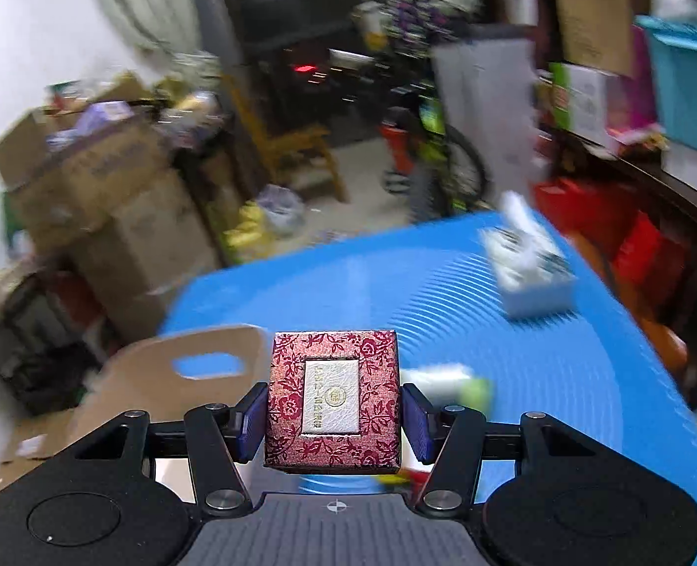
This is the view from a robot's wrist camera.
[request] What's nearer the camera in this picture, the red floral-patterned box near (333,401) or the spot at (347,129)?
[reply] red floral-patterned box near (333,401)
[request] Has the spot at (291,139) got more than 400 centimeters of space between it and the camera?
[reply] no
